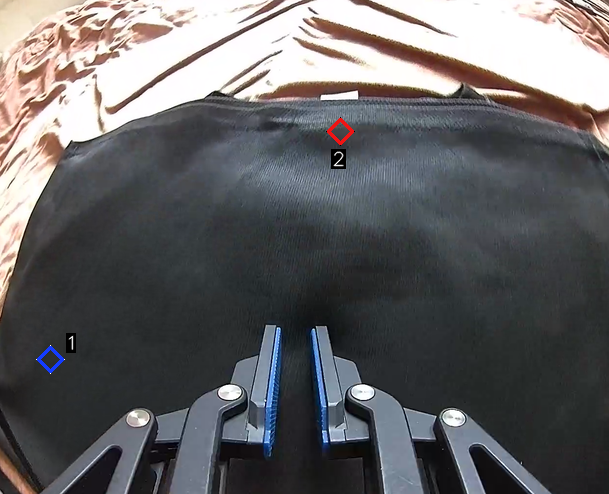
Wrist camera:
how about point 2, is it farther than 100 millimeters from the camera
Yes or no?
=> Yes.
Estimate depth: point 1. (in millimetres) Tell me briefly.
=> Around 132 millimeters.
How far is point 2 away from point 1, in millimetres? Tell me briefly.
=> Approximately 227 millimeters.
